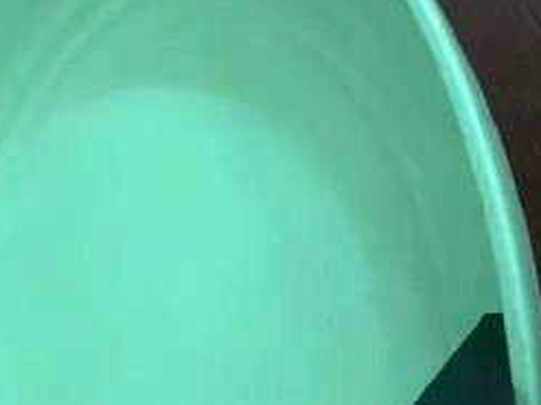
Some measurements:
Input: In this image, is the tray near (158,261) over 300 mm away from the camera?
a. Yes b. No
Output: b
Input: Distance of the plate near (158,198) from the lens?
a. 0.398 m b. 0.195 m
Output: b
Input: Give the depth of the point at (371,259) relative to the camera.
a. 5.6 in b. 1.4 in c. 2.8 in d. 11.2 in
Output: a
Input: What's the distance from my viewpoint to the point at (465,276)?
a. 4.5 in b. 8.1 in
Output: a
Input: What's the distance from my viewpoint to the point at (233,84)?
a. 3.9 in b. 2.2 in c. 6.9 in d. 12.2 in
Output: c
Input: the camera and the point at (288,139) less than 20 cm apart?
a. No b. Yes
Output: b
